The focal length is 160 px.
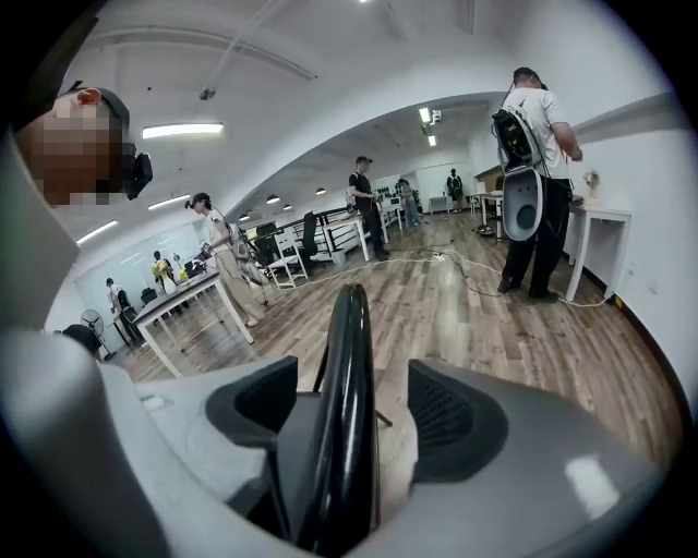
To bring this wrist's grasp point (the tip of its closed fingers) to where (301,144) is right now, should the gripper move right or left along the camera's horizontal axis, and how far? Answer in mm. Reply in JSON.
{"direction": "left", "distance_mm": 930}

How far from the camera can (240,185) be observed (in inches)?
145.72

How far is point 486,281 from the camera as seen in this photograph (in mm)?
1402

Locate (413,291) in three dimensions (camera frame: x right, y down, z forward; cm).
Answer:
(63.9, 13.6, 162.9)

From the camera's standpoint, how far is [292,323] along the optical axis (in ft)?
5.410

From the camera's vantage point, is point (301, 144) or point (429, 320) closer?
point (429, 320)

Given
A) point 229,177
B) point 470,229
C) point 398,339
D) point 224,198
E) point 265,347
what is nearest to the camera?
point 398,339

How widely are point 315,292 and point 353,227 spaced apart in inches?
106.20

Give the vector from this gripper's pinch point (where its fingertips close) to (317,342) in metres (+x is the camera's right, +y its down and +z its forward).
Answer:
(-0.269, 0.477, 1.182)

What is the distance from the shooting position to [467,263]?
186.3 cm

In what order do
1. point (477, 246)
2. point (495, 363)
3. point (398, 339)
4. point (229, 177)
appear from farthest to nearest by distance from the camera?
point (229, 177) → point (477, 246) → point (398, 339) → point (495, 363)

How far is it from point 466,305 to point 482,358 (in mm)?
540

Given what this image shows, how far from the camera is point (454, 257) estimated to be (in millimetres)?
2112

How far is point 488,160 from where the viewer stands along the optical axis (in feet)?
10.205

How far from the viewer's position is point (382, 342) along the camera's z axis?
1.126 metres

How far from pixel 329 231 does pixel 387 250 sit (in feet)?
3.982

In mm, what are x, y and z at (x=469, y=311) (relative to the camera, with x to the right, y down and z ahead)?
(937, 262, 1137)

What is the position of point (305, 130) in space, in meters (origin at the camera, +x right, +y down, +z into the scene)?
(-0.832, -2.706, 2.349)

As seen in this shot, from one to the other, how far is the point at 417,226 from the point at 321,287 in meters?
4.049

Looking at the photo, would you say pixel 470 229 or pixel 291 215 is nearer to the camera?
pixel 470 229

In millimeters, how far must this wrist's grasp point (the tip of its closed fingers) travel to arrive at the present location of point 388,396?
887

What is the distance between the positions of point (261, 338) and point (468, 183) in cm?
715.1

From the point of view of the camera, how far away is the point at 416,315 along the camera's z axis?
1295mm

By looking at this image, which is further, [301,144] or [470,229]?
[470,229]

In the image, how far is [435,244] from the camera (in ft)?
9.222

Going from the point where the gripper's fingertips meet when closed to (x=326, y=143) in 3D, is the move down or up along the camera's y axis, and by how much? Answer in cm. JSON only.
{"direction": "up", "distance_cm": 245.3}

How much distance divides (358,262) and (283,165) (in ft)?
8.481
